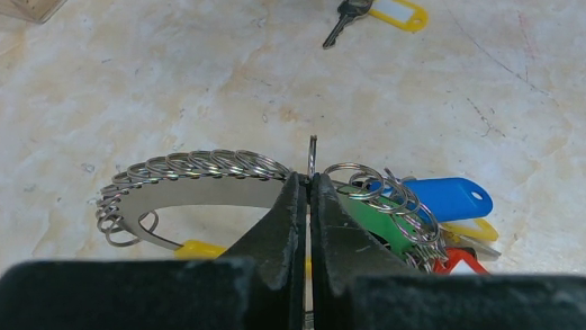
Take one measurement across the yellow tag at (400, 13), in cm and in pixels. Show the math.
Real size ≈ 4.2 cm
Opposite edges: (373, 1), (425, 24)
Size in pixels = √((425 - 373)² + (24 - 1)²) = 57 px
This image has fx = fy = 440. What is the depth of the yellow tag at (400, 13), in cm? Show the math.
Distance from the camera = focal length · real size / size in pixels = 440 · 4.2 / 57 = 32.4 cm
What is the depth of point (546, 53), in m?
0.276
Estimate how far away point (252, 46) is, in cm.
31.4
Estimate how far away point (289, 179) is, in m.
0.140
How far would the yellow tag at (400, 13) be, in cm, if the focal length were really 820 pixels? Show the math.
Distance from the camera = focal length · real size / size in pixels = 820 · 4.2 / 57 = 60.4 cm
